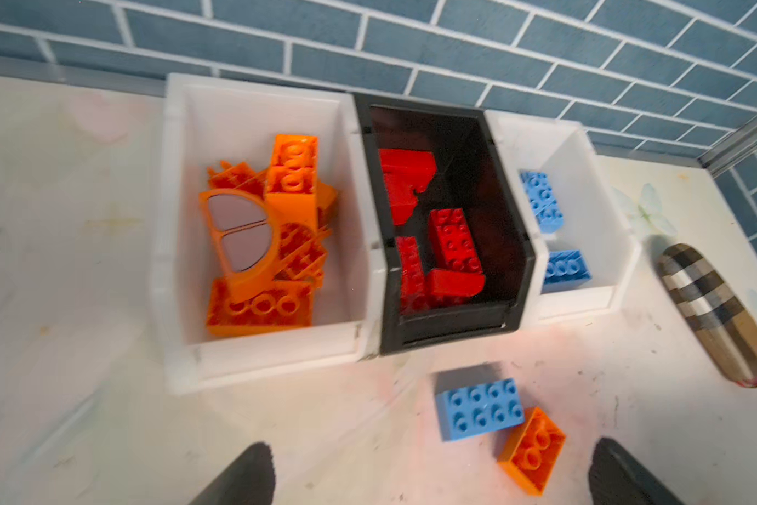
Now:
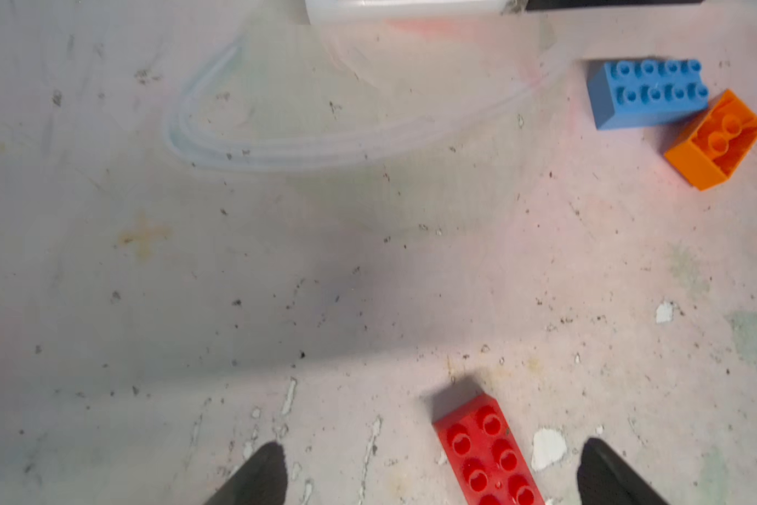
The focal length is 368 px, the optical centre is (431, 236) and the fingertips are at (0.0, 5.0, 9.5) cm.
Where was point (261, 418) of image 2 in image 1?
out of view
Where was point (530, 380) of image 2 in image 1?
out of view
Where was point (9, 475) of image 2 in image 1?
out of view
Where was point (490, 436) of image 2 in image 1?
out of view
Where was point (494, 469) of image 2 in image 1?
out of view
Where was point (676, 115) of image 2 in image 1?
[502, 427]
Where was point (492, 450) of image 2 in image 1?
out of view
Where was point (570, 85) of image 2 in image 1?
[421, 399]
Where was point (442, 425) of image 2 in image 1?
out of view
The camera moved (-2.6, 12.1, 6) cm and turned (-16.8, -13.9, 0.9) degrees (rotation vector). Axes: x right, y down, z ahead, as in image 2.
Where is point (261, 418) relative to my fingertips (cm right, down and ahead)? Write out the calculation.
Same point in image 1: out of view, so can't triangulate
Estimated depth ≈ 17.5 cm
Right of the camera ≈ -8.1 cm
Down from the camera ≈ 8.0 cm
Offset = (right, down, depth) − fingertips = (-8.1, 8.0, 17.5) − (0.0, 5.0, 9.5) = (-8.1, 3.0, 8.0) cm
If I closed now, would that point be between the fingertips? no
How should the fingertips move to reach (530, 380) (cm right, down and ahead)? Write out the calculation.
Same point in image 1: out of view, so can't triangulate
Estimated depth ≈ 19.7 cm
Right of the camera ≈ 5.3 cm
Down from the camera ≈ 7.2 cm
Offset = (right, down, depth) − fingertips = (5.3, 7.2, 19.7) − (0.0, 5.0, 9.5) = (5.3, 2.2, 10.2) cm
If I closed now, would that point be between the fingertips? no
